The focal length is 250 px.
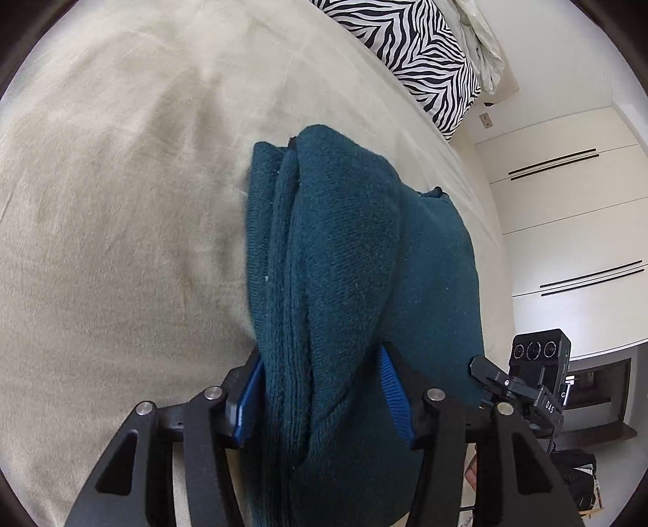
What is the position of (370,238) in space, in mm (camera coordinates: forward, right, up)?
(108, 21, 18)

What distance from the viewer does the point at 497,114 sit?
1.36 m

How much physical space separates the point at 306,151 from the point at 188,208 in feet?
0.19

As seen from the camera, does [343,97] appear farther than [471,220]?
No

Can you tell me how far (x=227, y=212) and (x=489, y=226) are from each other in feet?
2.49

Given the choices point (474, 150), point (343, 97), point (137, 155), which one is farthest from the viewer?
point (474, 150)

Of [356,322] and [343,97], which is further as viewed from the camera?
[343,97]

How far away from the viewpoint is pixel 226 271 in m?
0.10

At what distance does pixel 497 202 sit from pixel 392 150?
201.6 cm

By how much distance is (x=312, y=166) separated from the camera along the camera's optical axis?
10.1 cm

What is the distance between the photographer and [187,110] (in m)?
0.09

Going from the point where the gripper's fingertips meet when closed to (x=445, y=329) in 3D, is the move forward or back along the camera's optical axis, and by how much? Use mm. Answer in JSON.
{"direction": "forward", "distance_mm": 22}

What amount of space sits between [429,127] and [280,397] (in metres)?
0.55

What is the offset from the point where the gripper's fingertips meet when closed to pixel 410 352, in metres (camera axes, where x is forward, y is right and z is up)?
(0.000, 0.049, -0.007)

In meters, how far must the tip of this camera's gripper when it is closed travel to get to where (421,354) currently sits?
0.06

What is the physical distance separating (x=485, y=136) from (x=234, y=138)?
251.2 centimetres

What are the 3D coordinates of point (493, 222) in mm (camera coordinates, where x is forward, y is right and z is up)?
(717, 600, 205)

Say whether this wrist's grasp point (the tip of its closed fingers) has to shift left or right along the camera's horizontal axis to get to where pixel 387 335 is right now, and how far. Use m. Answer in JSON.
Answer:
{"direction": "right", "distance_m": 0.032}

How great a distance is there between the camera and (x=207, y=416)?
6.0cm

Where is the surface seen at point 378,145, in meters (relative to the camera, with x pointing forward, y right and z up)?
(0.208, 0.052, 0.129)

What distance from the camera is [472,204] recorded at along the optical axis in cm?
49.9

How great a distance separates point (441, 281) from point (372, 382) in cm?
8.7

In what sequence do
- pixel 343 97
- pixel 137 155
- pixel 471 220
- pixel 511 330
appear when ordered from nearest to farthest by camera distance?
pixel 137 155 → pixel 343 97 → pixel 471 220 → pixel 511 330

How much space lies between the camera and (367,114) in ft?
0.69

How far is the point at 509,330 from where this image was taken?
650 millimetres

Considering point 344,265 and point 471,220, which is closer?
point 344,265

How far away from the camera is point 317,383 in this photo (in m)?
0.09
